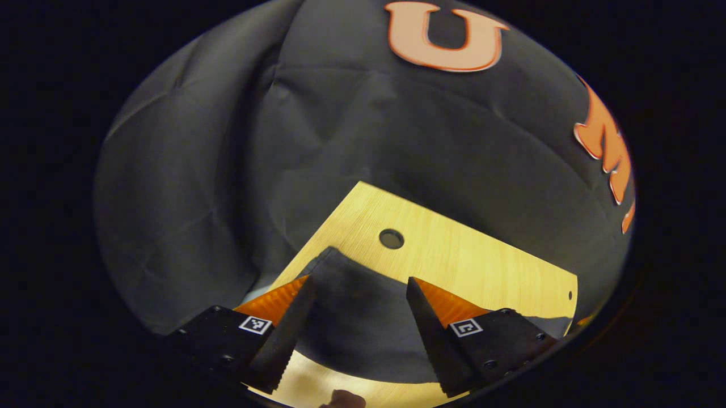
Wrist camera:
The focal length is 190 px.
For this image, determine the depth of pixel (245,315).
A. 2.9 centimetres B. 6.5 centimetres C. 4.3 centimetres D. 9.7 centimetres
B
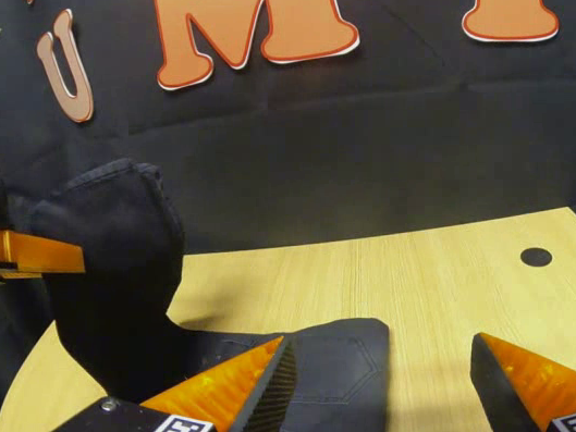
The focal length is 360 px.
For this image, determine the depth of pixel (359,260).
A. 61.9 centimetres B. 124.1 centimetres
A
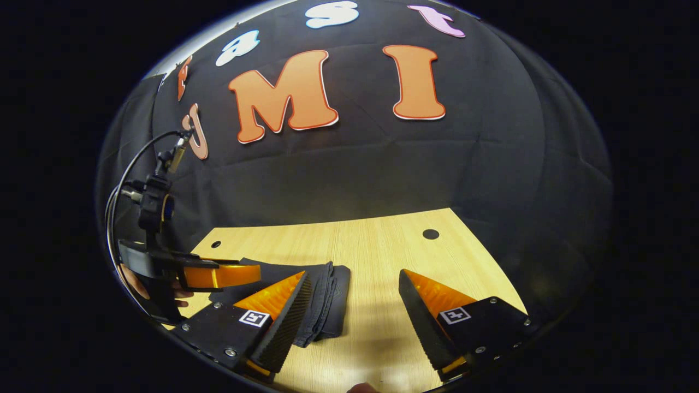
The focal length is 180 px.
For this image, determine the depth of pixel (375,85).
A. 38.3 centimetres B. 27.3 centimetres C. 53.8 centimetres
A
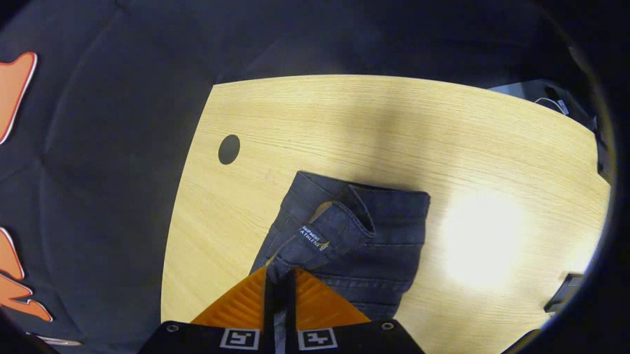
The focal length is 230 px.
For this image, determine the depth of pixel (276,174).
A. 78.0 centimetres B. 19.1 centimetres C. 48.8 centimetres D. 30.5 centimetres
D
